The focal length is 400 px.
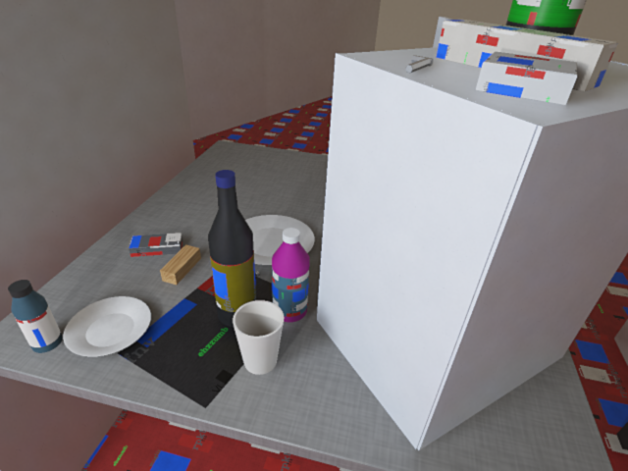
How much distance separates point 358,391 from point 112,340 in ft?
1.455

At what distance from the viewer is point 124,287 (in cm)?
83.0

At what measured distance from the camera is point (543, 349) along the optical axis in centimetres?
63.8

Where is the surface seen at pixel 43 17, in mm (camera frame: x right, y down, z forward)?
(-576, -465, 848)

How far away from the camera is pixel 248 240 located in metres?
0.667

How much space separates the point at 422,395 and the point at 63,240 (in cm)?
93.1

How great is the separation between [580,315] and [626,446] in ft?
3.630

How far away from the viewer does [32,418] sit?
1005 mm

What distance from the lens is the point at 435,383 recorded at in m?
0.500

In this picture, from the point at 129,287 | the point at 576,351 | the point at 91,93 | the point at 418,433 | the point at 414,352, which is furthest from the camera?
the point at 576,351

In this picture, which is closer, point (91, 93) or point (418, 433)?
point (418, 433)

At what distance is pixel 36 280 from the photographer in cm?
94.5

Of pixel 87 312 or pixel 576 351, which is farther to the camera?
pixel 576 351

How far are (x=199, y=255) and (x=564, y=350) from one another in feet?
2.482

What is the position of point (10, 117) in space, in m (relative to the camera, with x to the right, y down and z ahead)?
(-0.620, -0.241, 0.813)

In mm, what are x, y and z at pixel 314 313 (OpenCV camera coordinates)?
(1, 156, 795)

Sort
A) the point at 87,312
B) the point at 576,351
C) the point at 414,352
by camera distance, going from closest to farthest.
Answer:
the point at 414,352, the point at 87,312, the point at 576,351

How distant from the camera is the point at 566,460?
57.8 cm

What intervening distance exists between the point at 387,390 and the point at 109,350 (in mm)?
469

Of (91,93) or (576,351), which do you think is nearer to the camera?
(91,93)

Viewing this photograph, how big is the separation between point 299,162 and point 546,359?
95.3 centimetres

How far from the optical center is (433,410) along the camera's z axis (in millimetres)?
524

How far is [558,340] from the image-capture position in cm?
65.6
